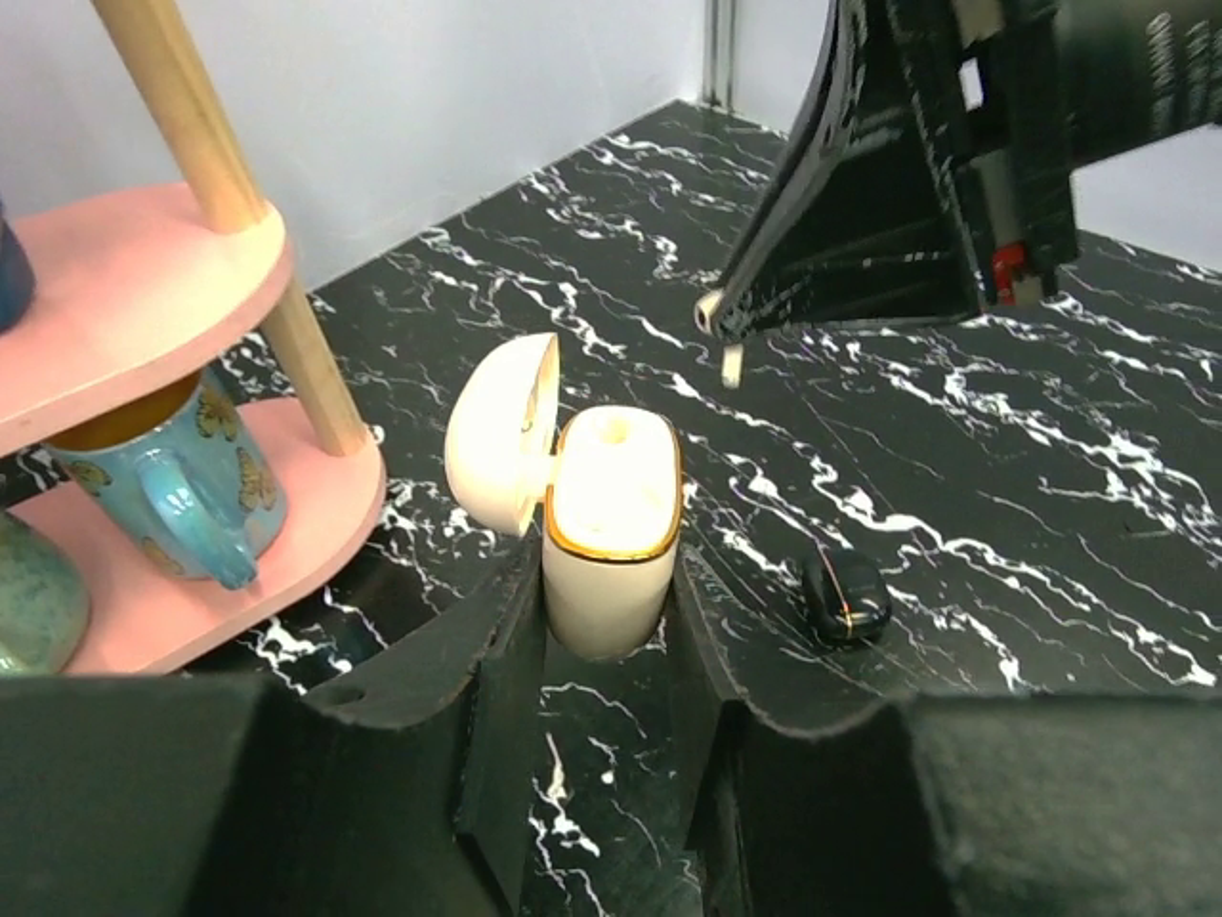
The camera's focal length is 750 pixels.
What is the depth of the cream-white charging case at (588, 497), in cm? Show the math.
True size: about 5.1 cm
Edge pixels: (487, 357), (663, 600)
Size in pixels = sqrt((663 - 487)^2 + (600 - 357)^2) = 300 px
Distance = focal length * true size / size in pixels = 750 * 5.1 / 300 = 12.7 cm
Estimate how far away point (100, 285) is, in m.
0.351
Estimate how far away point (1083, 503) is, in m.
0.462
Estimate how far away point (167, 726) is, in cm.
3.3
